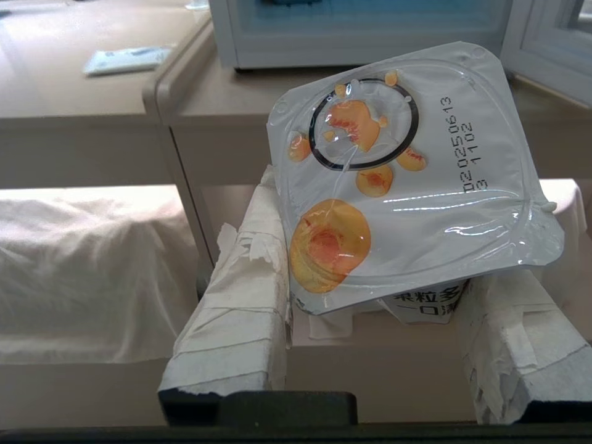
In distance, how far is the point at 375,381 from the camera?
0.850 m

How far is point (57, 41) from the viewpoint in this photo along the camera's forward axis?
0.688 m

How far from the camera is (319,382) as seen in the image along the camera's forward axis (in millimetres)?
859

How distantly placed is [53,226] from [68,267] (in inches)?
3.65

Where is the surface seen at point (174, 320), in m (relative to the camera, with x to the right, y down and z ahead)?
(-0.228, 0.187, 0.781)

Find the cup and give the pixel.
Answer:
[406,179]

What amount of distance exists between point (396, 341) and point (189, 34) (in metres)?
0.635

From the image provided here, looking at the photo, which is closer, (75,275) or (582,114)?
(582,114)

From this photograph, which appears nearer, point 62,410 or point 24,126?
point 24,126

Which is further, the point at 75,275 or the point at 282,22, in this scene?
the point at 75,275

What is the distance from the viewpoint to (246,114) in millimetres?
444

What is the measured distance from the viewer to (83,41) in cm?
67.9

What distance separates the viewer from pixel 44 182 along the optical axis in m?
0.538

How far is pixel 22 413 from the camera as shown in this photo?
3.296 feet

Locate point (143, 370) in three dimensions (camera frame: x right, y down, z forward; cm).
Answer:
(-30.3, 29.7, 82.7)

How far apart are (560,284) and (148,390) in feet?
2.880

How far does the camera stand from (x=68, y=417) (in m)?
1.011

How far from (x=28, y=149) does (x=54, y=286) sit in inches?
15.61
